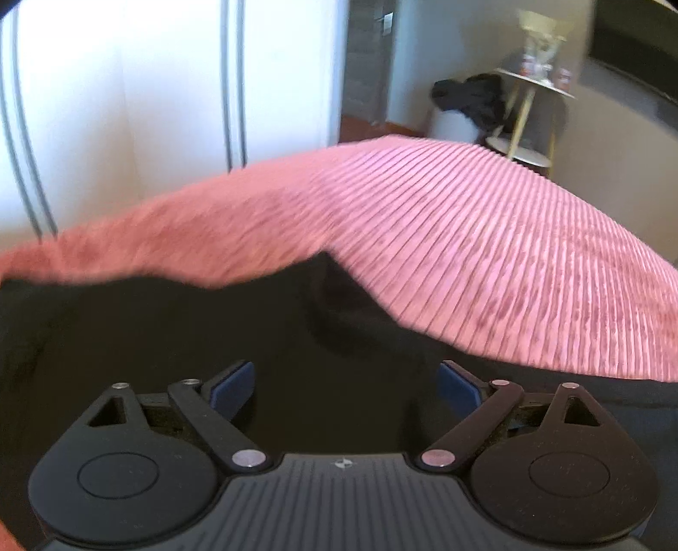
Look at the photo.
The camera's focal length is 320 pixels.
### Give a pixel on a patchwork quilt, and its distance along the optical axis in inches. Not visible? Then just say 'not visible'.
not visible

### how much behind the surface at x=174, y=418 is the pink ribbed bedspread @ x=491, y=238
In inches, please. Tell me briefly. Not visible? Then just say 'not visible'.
10.7 inches more distance.

